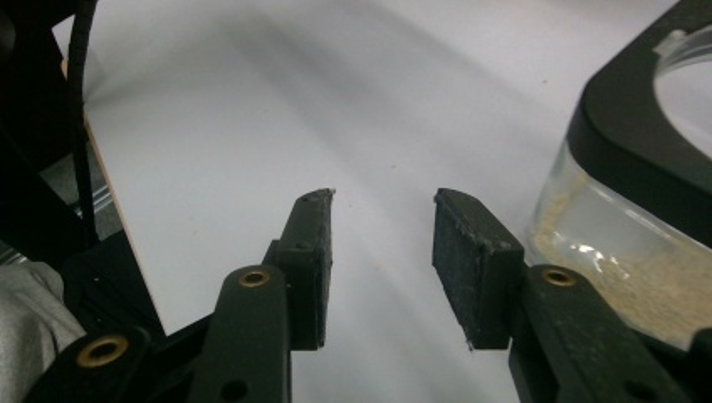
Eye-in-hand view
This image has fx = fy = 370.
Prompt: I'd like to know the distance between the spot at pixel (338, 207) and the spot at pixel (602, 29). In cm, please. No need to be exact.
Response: ~18 cm

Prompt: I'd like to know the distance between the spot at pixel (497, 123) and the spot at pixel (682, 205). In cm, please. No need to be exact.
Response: ~12 cm

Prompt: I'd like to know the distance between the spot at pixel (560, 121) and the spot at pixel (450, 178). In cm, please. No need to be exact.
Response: ~6 cm

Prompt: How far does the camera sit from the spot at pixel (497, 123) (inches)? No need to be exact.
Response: ~8 in

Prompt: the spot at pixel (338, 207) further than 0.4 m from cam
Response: no

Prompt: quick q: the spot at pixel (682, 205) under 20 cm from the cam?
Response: yes

